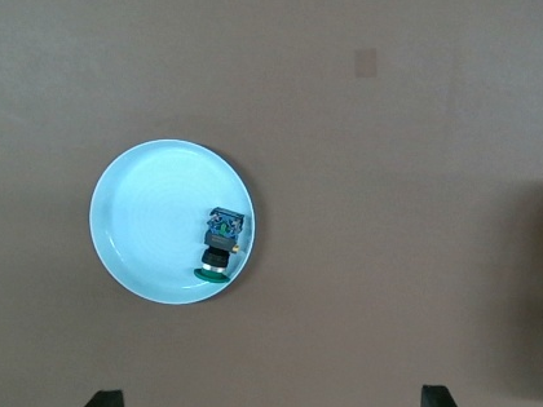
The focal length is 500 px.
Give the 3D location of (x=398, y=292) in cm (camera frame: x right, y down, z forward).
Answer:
(14.5, 10.1, 55.8)

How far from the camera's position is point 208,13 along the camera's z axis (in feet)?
1.780

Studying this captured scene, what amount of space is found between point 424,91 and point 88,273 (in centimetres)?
43.4

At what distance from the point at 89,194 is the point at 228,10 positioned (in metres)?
0.257

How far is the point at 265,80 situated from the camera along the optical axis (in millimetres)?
545

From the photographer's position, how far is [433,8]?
0.513m

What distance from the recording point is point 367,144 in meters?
0.540

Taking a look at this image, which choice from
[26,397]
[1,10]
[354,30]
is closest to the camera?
[354,30]

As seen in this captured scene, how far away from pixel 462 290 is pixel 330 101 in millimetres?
257

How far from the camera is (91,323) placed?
0.608 meters

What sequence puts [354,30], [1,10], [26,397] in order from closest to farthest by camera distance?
[354,30] → [1,10] → [26,397]

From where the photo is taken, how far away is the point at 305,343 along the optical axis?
579 mm

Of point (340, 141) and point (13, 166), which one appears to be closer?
point (340, 141)

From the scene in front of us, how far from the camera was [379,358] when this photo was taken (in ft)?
1.872

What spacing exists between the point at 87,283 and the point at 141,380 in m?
0.133

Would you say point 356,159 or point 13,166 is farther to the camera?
point 13,166

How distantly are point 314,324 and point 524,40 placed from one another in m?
0.384

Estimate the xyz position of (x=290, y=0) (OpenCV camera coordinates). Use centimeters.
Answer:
(2.0, -21.5, 53.0)

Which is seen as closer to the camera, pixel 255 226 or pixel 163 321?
pixel 255 226

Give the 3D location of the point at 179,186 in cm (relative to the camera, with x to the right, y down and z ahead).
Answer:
(-10.2, -1.9, 56.8)

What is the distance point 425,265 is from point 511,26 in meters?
0.270

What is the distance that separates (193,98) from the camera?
0.557 meters

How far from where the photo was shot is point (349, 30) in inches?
20.73
